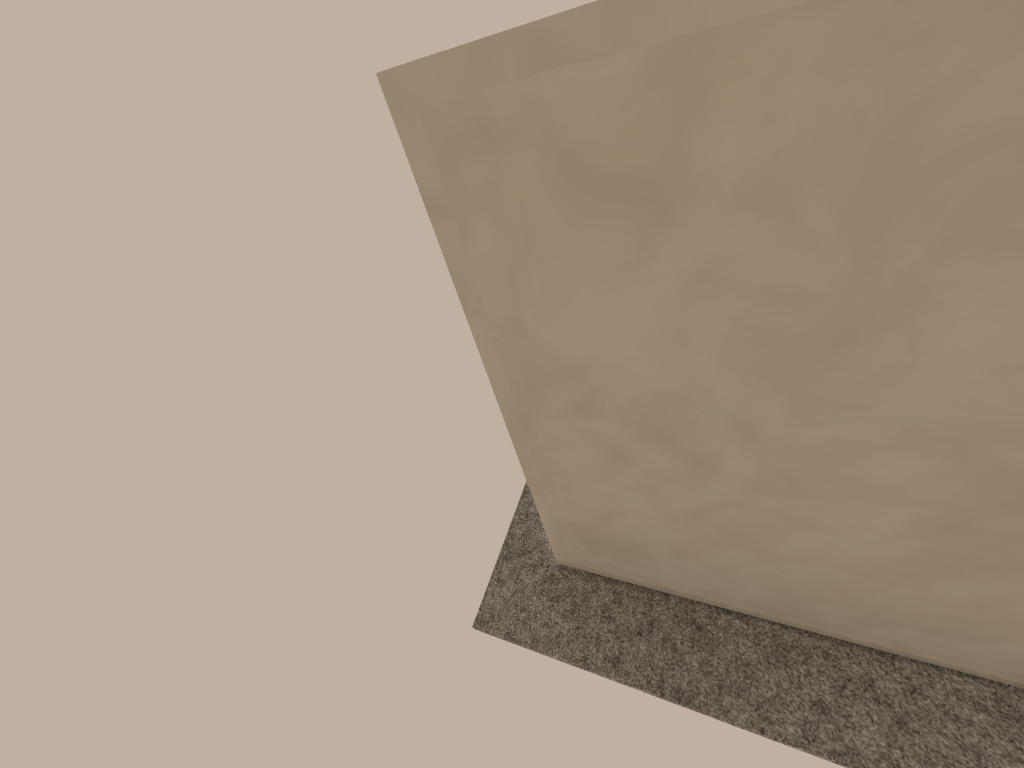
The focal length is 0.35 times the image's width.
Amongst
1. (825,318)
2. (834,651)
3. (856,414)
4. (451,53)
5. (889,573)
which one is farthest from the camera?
(834,651)

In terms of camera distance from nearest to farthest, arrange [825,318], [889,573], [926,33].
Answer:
[926,33]
[825,318]
[889,573]

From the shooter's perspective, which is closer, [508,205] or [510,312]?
[508,205]

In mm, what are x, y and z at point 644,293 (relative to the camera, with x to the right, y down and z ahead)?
(360, -246, 1056)

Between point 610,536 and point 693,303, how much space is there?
149.6 cm

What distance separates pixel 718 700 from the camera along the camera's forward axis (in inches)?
77.21

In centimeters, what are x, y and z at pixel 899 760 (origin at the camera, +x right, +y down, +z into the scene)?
(168.1, 163.4, 168.9)

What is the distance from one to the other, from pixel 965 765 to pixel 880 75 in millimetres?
2675

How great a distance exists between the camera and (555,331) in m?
1.253

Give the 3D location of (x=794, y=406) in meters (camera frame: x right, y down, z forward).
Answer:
(0.828, 0.066, 1.141)

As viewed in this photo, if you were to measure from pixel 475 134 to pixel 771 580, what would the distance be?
7.296ft

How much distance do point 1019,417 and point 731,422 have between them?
611 millimetres

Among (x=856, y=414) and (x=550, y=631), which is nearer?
(x=856, y=414)

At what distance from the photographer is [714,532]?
5.699ft

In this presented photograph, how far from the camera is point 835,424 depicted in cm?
113.6

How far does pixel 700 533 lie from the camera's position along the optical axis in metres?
1.781

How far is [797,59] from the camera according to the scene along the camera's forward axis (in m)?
0.663

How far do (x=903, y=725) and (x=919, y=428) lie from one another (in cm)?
172.1

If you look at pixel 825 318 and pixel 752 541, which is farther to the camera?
pixel 752 541

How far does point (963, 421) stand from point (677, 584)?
1.635 m

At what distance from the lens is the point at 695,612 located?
2.255 m

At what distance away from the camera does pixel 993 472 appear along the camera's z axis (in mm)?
1070

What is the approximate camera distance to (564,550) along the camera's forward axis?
2.448 m
